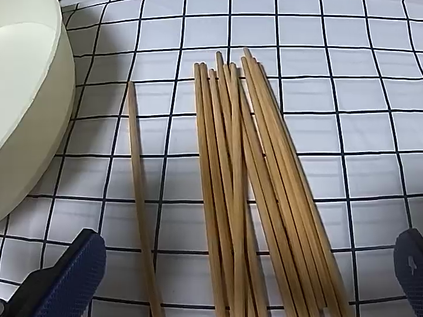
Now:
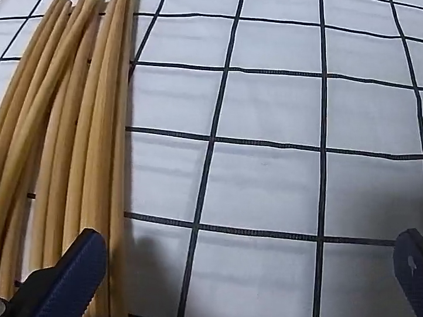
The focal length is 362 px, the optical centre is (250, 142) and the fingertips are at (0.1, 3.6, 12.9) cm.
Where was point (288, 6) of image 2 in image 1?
[357, 64]
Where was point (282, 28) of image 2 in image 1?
[359, 82]
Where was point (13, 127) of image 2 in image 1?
[217, 164]
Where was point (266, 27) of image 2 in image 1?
[350, 82]
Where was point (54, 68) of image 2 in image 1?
[232, 122]
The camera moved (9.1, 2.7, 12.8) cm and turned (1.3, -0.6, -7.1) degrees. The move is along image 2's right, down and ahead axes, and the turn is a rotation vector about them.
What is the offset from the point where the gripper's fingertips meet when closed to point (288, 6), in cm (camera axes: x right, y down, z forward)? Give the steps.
In image 1: (357, 64)
Lens distortion: too large to triangulate
Depth ≈ 19.9 cm
Right of the camera ≈ 2.2 cm
Down from the camera ≈ -7.9 cm
From the fingertips = (right, down, depth) - fingertips = (2.2, -7.9, 19.9) - (0.1, 3.6, 12.9) = (2.1, -11.5, 7.0) cm
Between the fingers? no
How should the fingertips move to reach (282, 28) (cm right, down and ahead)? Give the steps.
In image 1: (359, 82)
Lens distortion: too large to triangulate
Depth ≈ 18.8 cm
Right of the camera ≈ 1.7 cm
Down from the camera ≈ -6.1 cm
From the fingertips = (right, down, depth) - fingertips = (1.7, -6.1, 18.8) - (0.1, 3.6, 12.9) = (1.6, -9.7, 5.9) cm
Between the fingers? no
